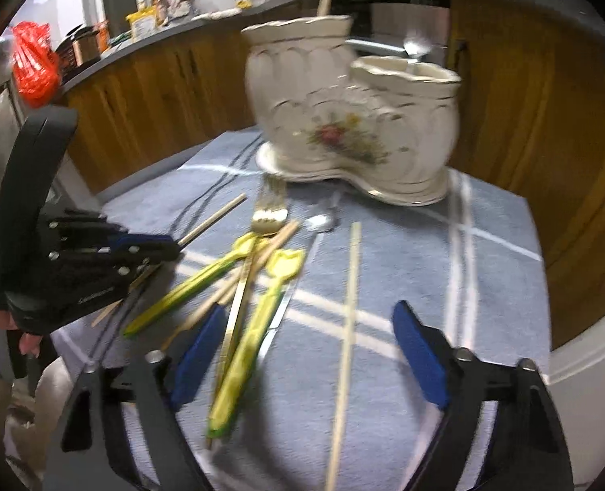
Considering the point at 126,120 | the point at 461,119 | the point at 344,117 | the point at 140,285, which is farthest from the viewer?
the point at 126,120

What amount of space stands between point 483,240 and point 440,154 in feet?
0.289

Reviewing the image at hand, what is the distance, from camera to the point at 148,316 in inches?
6.05

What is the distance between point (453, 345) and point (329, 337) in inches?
3.24

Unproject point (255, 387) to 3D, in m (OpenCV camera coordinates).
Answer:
(-0.028, 0.084, 0.128)

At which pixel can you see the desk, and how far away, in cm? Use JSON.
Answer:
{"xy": [491, 300], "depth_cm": 14.2}

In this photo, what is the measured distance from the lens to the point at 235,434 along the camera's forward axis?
10.8 centimetres

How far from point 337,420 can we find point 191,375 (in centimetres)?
8.6

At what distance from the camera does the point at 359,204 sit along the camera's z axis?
0.704 ft

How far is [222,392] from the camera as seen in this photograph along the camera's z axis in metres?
0.117

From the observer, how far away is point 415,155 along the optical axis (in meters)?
0.150

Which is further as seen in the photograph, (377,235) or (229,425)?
(377,235)

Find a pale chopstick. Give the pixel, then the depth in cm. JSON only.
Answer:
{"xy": [348, 312], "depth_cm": 15.4}

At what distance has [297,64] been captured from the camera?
0.444ft

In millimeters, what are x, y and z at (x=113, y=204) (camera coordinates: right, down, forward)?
(-1125, -236, 1140)

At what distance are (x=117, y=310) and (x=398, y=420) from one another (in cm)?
22.3

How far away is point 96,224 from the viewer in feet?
0.481

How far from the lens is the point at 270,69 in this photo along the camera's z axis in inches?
5.57

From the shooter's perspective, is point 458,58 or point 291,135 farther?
point 458,58
